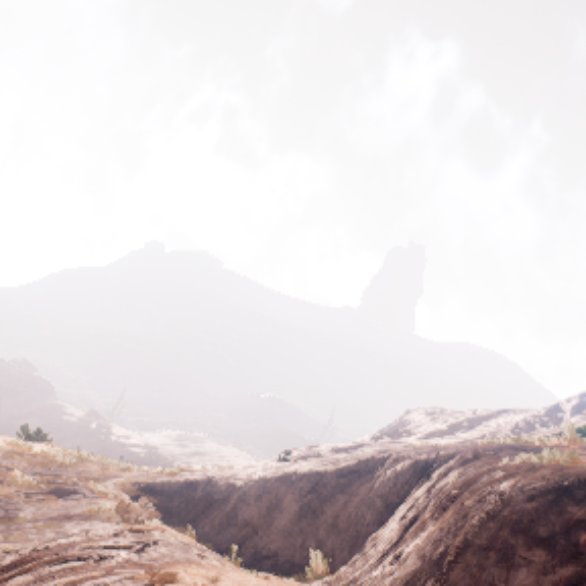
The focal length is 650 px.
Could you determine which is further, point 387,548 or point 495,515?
point 387,548

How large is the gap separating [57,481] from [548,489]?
14122 mm

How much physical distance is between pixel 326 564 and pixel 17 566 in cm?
781

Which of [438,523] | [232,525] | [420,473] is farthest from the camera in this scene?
[232,525]

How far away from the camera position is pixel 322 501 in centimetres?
1639

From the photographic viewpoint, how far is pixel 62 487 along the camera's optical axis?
60.8 ft

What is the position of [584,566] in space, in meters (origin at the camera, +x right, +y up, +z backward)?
(3.09, -2.78, -7.92)

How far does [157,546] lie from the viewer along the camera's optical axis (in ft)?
21.7

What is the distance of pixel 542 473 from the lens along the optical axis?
9.57 m

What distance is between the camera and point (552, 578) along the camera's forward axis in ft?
26.1

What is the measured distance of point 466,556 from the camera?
8709 millimetres

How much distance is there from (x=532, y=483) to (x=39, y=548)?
6.08 metres

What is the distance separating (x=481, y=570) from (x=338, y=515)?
7425 millimetres

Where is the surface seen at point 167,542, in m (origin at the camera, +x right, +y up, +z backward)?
(-1.26, -2.32, -6.89)

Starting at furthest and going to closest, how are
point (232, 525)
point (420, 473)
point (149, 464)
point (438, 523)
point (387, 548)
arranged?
1. point (149, 464)
2. point (232, 525)
3. point (420, 473)
4. point (387, 548)
5. point (438, 523)

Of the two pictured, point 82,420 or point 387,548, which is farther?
point 82,420

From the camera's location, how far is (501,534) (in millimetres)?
8751

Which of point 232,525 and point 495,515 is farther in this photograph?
point 232,525

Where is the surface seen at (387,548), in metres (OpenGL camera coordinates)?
(1.36, -3.64, -10.83)

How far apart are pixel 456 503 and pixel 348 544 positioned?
519cm

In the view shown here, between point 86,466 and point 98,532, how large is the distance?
13744 mm

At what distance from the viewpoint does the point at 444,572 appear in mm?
8656

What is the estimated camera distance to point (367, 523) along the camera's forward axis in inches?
571
